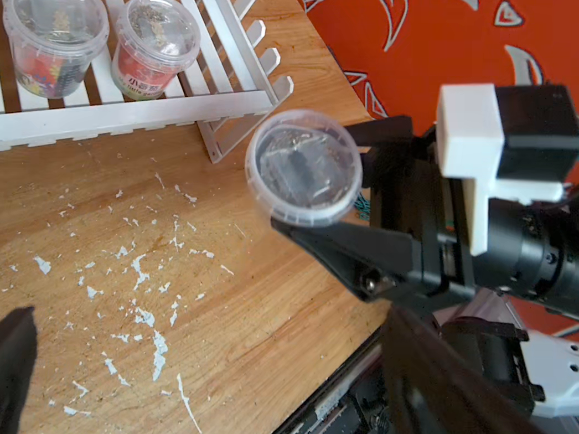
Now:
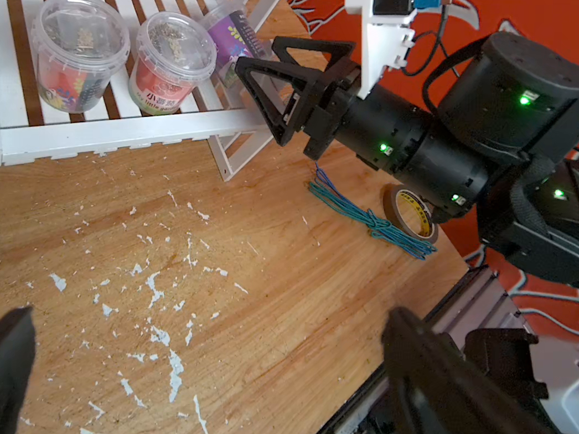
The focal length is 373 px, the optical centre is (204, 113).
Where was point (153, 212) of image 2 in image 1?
[140, 195]
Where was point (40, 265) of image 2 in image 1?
[24, 248]
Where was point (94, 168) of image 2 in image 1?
[79, 150]
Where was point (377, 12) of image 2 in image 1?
moved
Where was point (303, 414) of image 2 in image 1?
[284, 391]
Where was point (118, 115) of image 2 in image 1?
[99, 100]
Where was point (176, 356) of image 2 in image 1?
[160, 336]
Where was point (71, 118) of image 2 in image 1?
[50, 104]
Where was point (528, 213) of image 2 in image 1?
moved
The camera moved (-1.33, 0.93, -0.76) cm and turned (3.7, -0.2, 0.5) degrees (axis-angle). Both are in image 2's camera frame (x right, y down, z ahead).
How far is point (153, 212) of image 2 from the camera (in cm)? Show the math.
Match in image 1: (140, 195)
Lens distortion: small, but non-square pixels can throw off triangulation
Depth ≈ 43.7 cm
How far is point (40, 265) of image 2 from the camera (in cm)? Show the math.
Match in image 1: (24, 248)
Lens distortion: small, but non-square pixels can throw off triangulation
Depth ≈ 35.6 cm
